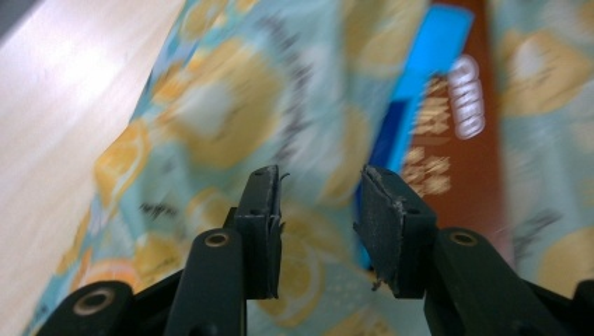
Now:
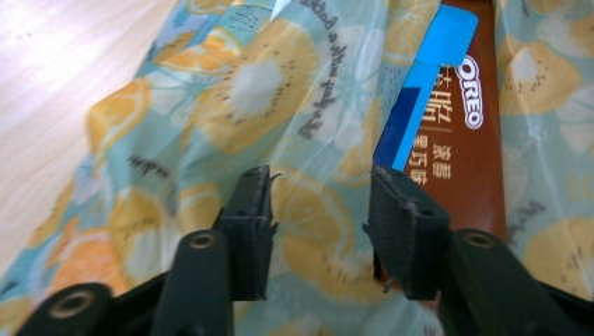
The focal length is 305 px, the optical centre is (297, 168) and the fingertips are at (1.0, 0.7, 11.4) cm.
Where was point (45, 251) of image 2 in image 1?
[68, 279]
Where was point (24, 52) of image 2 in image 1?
[48, 88]
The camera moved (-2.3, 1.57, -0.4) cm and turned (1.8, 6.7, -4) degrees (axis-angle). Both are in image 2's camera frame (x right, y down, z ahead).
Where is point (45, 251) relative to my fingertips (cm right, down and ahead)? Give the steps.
Same point in image 1: (68, 279)
Lens distortion: small
With the camera's turn undone = (68, 279) rotated by (-1.8, -6.7, 4) degrees = (-6, 283)
Parallax in x = -6 - 45 = -51 px
Pixels from centre = -6 - 297 = -303 px
Depth = (focal length * move right - pixels from centre * move ahead) / parallax = (305 * (-2.3) - (-303) * (-0.4)) / (-51) = (-701.5 - 121.2) / (-51) = -822.7 / (-51) = 16.1 cm
Right of the camera = (x - centre x) * depth / focal length = (45 - 297) * 16.1 / 305 = -13.3 cm
Down from the camera = (y - centre y) * depth / focal length = (251 - 168) * 16.1 / 305 = 4.4 cm
Offset = (right, down, depth) - fingertips = (-13.3, 4.4, 16.1) - (1.0, 0.7, 11.4) = (-14.3, 3.7, 4.7) cm
Between the fingers? no
